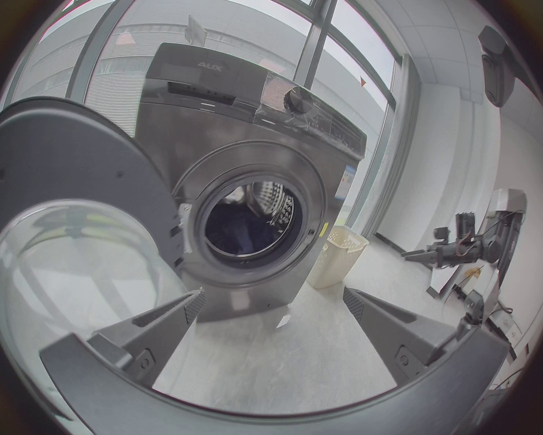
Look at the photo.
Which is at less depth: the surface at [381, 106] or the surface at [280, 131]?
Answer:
The surface at [280, 131]
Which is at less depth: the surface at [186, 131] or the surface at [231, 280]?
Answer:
The surface at [186, 131]
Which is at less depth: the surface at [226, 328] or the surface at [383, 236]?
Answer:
The surface at [226, 328]
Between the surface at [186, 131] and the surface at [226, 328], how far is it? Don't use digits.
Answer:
Sixty-eight centimetres
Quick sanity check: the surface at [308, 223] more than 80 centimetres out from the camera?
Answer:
No
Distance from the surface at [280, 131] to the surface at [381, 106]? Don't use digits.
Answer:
Two hundred seventeen centimetres
